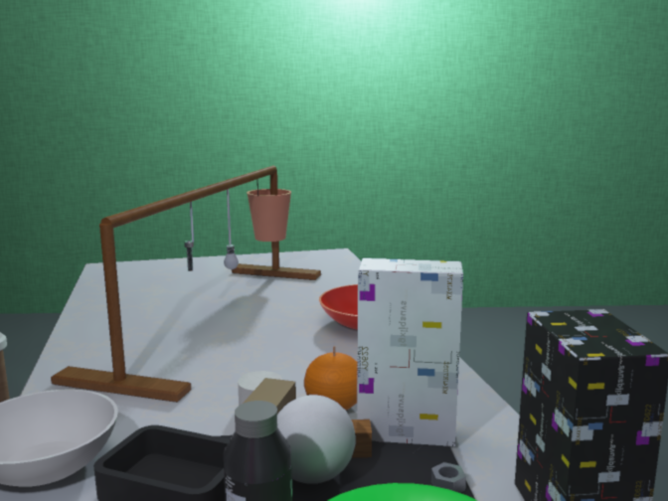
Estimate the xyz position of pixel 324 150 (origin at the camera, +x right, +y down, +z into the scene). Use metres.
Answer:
(-0.041, -0.439, 2.898)

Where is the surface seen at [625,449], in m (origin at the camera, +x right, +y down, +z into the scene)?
(0.203, 0.139, 0.454)

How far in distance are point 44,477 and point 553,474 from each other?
402 millimetres

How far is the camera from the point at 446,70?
2.83m

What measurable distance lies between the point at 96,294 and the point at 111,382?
37.6 cm

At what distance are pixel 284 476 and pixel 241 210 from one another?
8.332 feet

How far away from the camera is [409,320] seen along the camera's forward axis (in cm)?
59.1

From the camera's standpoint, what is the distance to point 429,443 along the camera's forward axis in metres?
0.62

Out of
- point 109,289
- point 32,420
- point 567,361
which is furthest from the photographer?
point 109,289

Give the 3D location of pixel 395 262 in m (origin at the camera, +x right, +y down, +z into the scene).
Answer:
(0.056, 0.011, 0.607)

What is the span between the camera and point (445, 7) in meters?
2.76

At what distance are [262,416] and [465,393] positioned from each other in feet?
1.10

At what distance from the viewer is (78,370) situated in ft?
2.51

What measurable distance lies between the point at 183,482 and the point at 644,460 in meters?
0.36

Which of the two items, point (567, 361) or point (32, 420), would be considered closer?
point (567, 361)

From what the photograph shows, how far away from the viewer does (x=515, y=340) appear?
269.6cm

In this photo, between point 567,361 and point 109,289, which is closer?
point 567,361

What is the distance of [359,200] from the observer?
295.6cm

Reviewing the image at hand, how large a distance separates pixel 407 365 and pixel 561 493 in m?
0.18

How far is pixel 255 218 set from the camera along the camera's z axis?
109.9cm

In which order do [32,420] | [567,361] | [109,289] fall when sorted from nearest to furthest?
[567,361]
[32,420]
[109,289]

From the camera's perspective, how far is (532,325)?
51.2 centimetres
